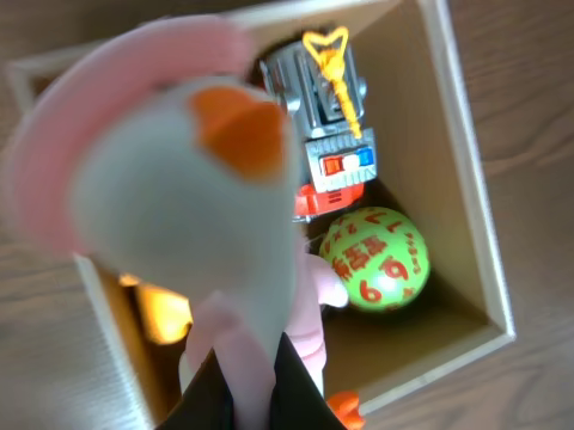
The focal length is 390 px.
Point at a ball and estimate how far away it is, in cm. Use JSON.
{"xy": [372, 250], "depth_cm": 21.6}
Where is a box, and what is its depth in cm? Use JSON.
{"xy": [391, 354], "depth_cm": 21.5}
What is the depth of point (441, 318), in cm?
23.1
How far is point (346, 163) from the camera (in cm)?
20.1
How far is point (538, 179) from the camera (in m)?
0.333
